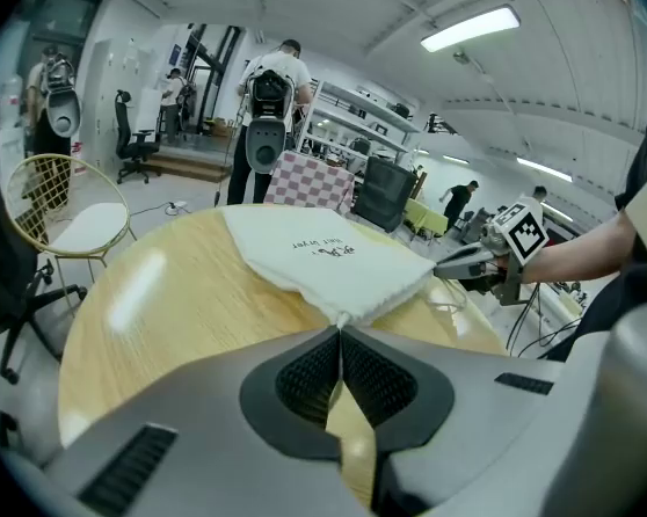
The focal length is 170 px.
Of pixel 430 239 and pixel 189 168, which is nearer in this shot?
pixel 189 168

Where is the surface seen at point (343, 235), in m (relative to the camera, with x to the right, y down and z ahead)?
(0.039, -0.044, 0.337)

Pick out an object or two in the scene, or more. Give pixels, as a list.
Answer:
- drawstring [341,318]

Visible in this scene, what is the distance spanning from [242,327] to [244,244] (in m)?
0.118

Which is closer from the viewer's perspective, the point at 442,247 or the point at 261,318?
the point at 261,318

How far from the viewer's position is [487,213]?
4.196 meters

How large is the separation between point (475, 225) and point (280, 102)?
6.467 metres

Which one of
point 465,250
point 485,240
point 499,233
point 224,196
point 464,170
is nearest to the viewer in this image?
point 499,233

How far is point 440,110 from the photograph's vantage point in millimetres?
2591

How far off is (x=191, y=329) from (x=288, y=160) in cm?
136.7

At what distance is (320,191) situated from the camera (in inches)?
55.33

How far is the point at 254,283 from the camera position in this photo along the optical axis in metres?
0.189

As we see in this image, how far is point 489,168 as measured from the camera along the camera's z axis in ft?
12.467

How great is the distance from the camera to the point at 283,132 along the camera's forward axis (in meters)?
1.220

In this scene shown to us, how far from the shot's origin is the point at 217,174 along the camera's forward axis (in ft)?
7.459

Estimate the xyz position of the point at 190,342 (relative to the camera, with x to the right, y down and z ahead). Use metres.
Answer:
(-0.107, 0.069, 0.119)

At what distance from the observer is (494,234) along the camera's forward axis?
221 millimetres

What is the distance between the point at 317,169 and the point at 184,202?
1.469m
